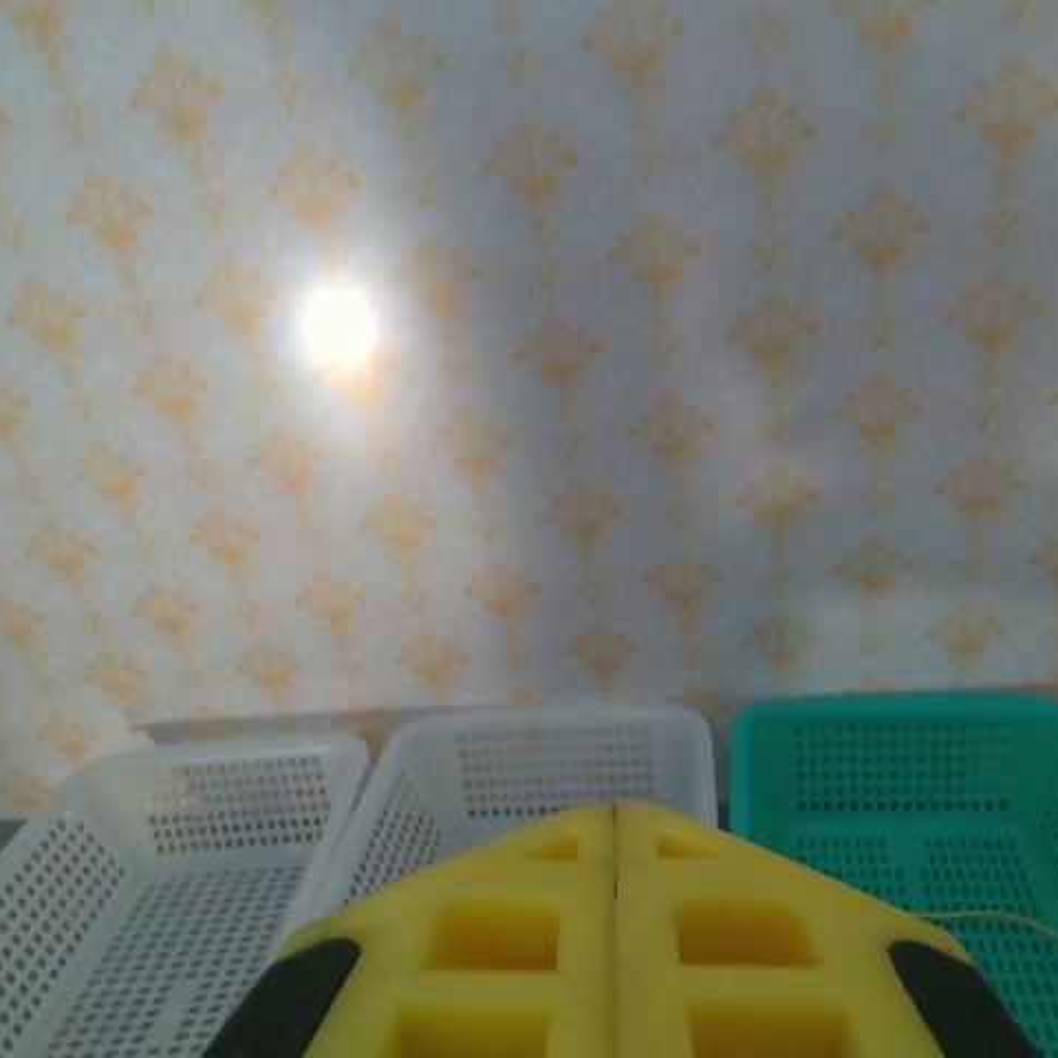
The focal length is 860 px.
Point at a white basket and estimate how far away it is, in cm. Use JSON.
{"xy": [459, 781], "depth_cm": 73.2}
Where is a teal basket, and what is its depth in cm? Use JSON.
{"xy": [937, 803], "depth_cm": 69.4}
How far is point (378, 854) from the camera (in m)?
0.626
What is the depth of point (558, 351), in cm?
58.6
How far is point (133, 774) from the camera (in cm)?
72.5
